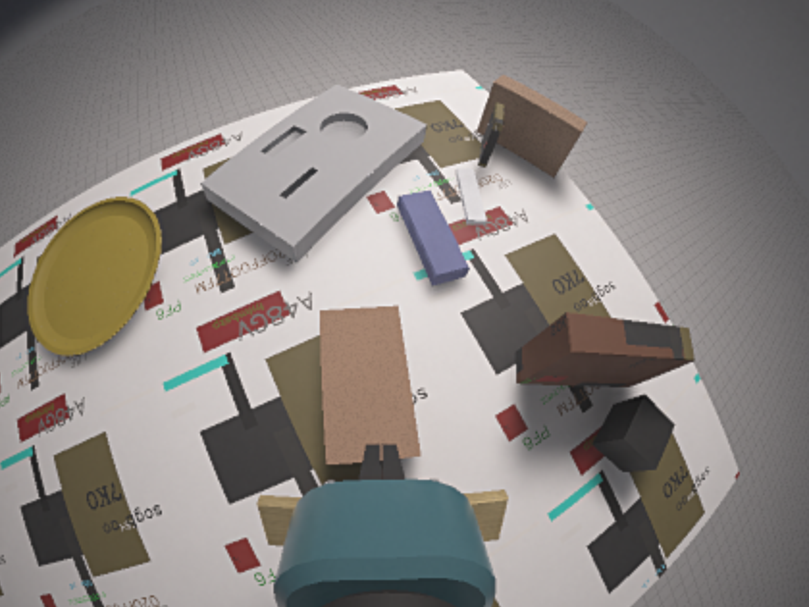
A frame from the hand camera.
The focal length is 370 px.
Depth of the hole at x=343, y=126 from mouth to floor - 1.0 centimeters
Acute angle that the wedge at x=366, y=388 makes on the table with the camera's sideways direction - 83 deg
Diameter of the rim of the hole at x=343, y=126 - 4.3 centimeters
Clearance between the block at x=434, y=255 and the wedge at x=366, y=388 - 3.0 centimeters
